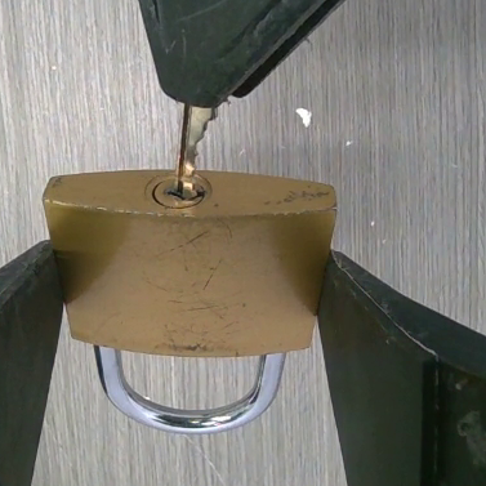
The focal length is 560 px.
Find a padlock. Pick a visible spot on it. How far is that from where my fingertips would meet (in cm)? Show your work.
Where the fingertips would meet: pixel (191, 260), depth ≈ 14.9 cm
Padlock: pixel (190, 273), depth ≈ 13.1 cm
Ahead = object depth − fingertip depth = 13.1 − 14.9 = -1.8 cm
Right of the fingertips ≈ 0.0 cm
Down from the fingertips ≈ 0.1 cm
Straight-line distance = √(ahead² + right² + down²) = √((-1.8)² + 0.0² + 0.1²) = 1.8 cm
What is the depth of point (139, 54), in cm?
29.7
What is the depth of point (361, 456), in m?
0.110
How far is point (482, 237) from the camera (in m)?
0.295
